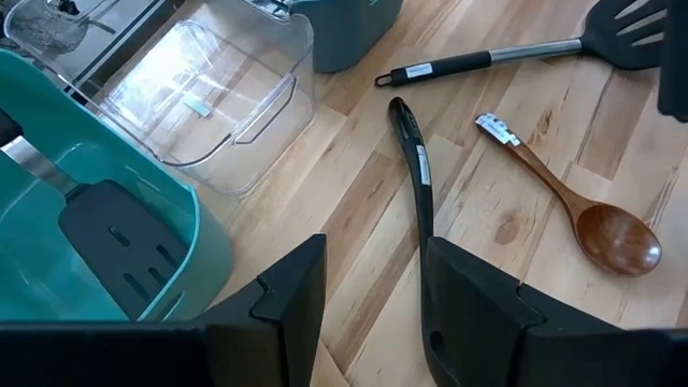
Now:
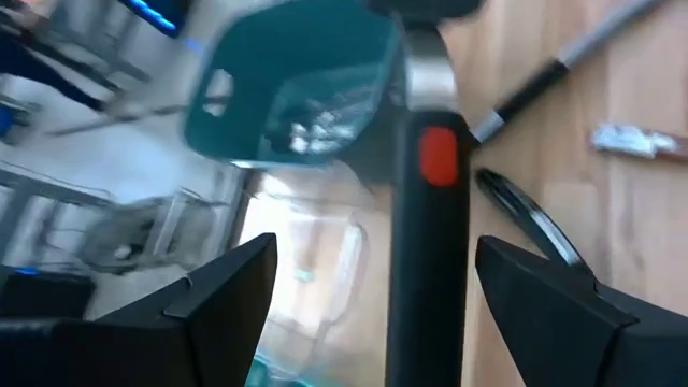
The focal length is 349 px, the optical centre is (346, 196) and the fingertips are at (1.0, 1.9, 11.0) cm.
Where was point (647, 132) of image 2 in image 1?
[509, 132]
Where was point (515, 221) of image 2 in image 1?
[402, 145]
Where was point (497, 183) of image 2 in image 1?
[405, 113]
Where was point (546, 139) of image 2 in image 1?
[451, 104]
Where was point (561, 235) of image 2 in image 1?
[427, 167]
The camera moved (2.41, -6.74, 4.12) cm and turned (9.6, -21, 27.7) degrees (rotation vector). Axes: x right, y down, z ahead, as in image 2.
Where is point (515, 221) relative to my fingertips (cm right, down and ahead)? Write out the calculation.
Match in image 1: (402, 145)
Lens distortion: small
Without the rotation = (402, 145) rotated by (-9.6, 21, -27.7) degrees = (520, 145)
Shift in y = 145 - 221 = -76 px
Pixels from centre = 145 - 196 = -51 px
Depth = (focal length · move down - pixels from centre · move ahead) / shift = (349 · (-6.74) - (-51) · 4.12) / (-76) = (-2352.26 - (-210.12)) / (-76) = -2142.14 / (-76) = 28.2 cm
Right of the camera = (x - centre x) · depth / focal length = (515 - 346) · 28.2 / 349 = 13.7 cm
Down from the camera = (y - centre y) · depth / focal length = (221 - 196) · 28.2 / 349 = 2.0 cm
Offset = (right, down, depth) - fingertips = (13.7, 2.0, 28.2) - (1.0, 1.9, 11.0) = (12.7, 0.1, 17.2) cm
Between the fingers? no
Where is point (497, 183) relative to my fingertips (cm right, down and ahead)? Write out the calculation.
Match in image 1: (405, 113)
Lens distortion: small
Without the rotation = (405, 113) rotated by (-9.6, 21, -27.7) degrees = (504, 114)
Shift in y = 114 - 183 = -69 px
Pixels from centre = 114 - 196 = -82 px
Depth = (focal length · move down - pixels from centre · move ahead) / shift = (349 · (-6.74) - (-82) · 4.12) / (-69) = (-2352.26 - (-337.84)) / (-69) = -2014.42 / (-69) = 29.2 cm
Right of the camera = (x - centre x) · depth / focal length = (497 - 346) · 29.2 / 349 = 12.6 cm
Down from the camera = (y - centre y) · depth / focal length = (183 - 196) · 29.2 / 349 = -1.1 cm
Offset = (right, down, depth) - fingertips = (12.6, -1.1, 29.2) - (1.0, 1.9, 11.0) = (11.6, -3.0, 18.2) cm
Between the fingers? no
